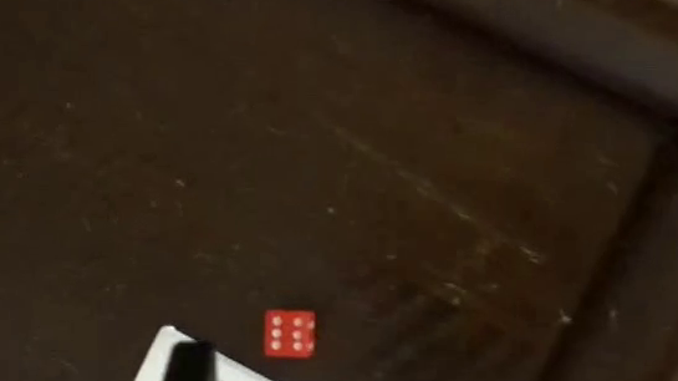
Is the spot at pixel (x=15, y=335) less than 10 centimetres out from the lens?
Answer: Nope
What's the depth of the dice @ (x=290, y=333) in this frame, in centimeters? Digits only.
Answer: 30.0
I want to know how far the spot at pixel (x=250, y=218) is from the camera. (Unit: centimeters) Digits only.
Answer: 31.8
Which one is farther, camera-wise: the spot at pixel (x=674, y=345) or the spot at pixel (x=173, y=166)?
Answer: spot at pixel (x=173, y=166)
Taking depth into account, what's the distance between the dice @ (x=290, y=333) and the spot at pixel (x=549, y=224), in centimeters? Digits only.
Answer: 9.3
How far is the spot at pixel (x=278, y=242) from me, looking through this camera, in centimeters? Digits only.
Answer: 31.7
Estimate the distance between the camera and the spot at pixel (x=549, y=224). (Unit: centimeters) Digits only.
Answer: 30.9
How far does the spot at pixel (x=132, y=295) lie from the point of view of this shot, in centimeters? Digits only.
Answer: 32.1
